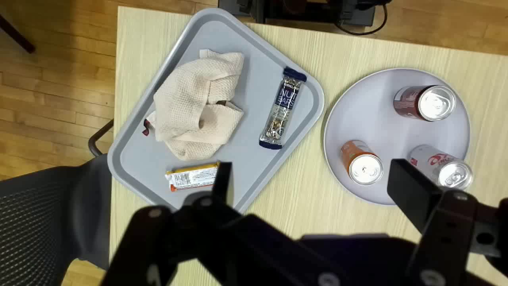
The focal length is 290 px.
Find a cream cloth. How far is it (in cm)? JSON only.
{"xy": [195, 124], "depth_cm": 53.2}
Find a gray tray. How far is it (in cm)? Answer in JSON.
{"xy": [141, 158], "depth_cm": 62.1}
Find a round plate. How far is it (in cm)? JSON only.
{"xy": [364, 118], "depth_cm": 55.6}
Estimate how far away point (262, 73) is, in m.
0.559
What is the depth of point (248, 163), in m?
0.598
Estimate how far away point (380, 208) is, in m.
0.591
